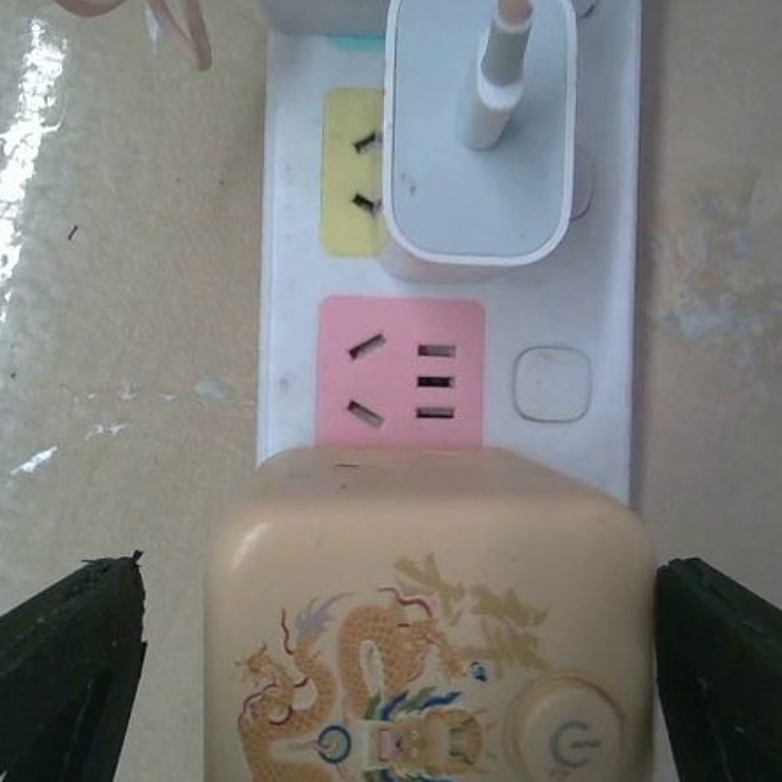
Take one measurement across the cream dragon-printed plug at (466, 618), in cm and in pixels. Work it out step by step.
True span: about 5.6 cm
Endpoints: (205, 618), (650, 618)
Span in pixels = 650 - 205 = 445 px
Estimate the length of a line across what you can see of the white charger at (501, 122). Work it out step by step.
True span: about 3.2 cm
Endpoints: (385, 121), (575, 124)
Span in pixels = sqrt((575 - 385)^2 + (124 - 121)^2) = 190 px
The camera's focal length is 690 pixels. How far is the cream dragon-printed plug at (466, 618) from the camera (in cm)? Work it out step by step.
Depth = focal length * true span / span in pixels = 690 * 5.6 / 445 = 8.7 cm
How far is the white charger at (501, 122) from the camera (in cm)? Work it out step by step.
Depth = focal length * true span / span in pixels = 690 * 3.2 / 190 = 11.6 cm
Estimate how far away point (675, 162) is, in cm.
19.3
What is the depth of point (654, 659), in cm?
9.8
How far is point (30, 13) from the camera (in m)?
0.173
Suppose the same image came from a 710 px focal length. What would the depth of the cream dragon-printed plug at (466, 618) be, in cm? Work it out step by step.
Depth = focal length * true span / span in pixels = 710 * 5.6 / 445 = 8.9 cm
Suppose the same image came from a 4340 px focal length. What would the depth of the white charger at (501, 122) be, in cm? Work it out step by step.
Depth = focal length * true span / span in pixels = 4340 * 3.2 / 190 = 73.1 cm
